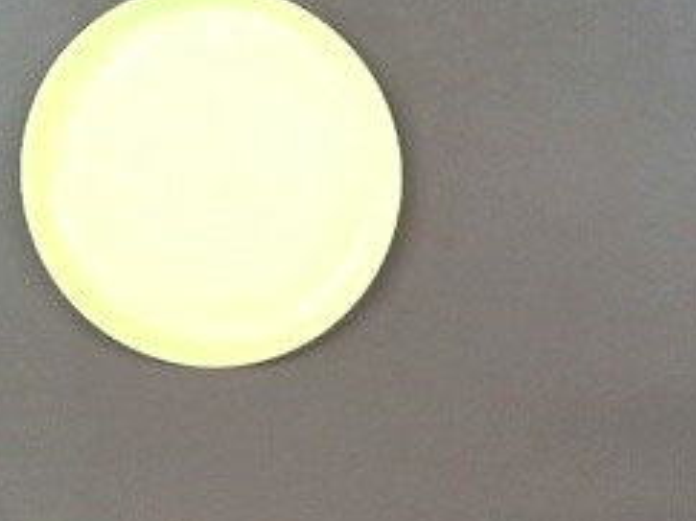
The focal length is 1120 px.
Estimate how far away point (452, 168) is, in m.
0.563
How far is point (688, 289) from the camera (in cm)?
57.6
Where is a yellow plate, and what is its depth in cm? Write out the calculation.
Pixel: (208, 156)
Edges: (75, 39), (345, 310)
Span in the image = √((345 − 75)² + (310 − 39)²) = 383 px
Real span ≈ 18.5 cm
Distance = focal length × real span / span in the image = 1120 × 18.5 / 383 = 54.1 cm
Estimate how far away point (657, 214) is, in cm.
56.9
